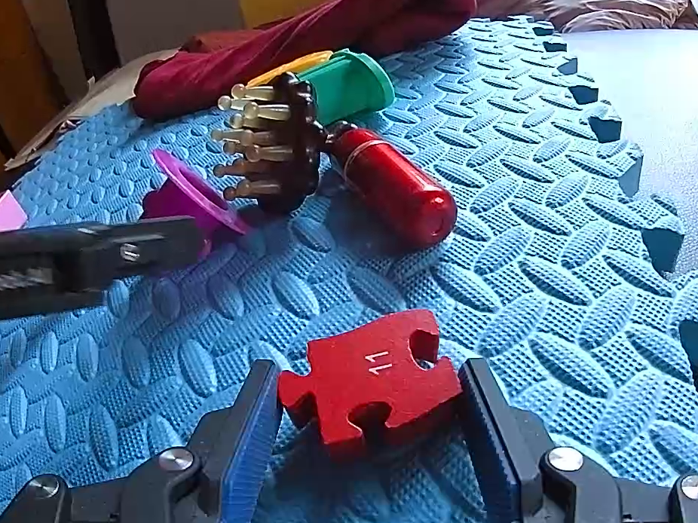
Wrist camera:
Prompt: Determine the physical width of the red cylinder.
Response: 2.5 centimeters

